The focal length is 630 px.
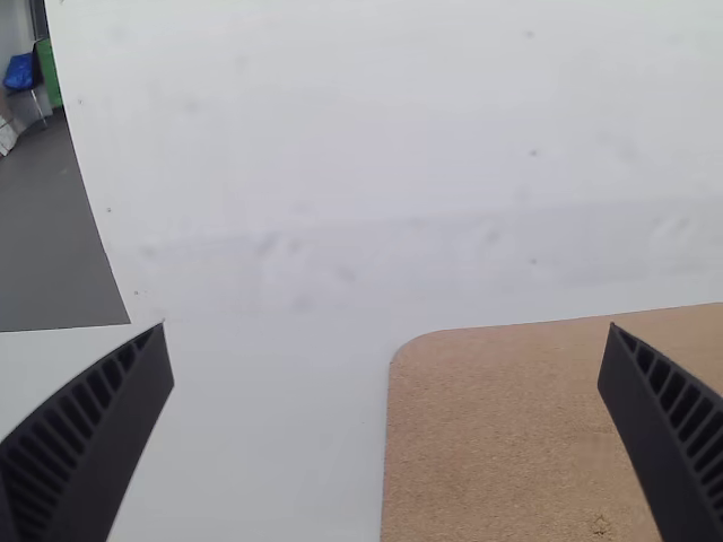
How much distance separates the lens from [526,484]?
13.03 inches

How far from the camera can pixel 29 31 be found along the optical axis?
2.888m

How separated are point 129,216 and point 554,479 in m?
0.628

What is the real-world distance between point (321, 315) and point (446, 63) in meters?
0.314

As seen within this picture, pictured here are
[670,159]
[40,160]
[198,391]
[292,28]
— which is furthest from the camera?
[40,160]

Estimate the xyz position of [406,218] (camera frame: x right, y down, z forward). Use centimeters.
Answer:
(2.0, -7.7, 75.4)

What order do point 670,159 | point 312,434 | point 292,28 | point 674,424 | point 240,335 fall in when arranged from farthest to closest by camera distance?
point 670,159
point 292,28
point 240,335
point 312,434
point 674,424

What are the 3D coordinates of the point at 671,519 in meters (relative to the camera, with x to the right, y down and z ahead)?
(0.050, 0.042, 0.092)

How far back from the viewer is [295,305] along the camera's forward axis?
2.748 ft

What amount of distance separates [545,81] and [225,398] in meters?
0.472

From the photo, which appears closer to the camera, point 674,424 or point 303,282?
point 674,424

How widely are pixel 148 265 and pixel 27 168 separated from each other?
3109 millimetres

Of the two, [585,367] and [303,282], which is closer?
[585,367]

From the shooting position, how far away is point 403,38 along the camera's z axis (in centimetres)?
61.4

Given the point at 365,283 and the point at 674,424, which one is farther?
the point at 365,283

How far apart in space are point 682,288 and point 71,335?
54.2 centimetres

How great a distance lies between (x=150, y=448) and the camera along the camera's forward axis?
39.0cm

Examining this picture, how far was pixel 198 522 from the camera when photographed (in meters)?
0.336

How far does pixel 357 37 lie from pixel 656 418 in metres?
0.589

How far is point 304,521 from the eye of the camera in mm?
332

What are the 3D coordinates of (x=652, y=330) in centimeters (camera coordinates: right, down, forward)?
(19.6, 3.6, 42.8)

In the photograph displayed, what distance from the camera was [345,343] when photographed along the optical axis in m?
0.466

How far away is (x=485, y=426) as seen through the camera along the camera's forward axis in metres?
0.377
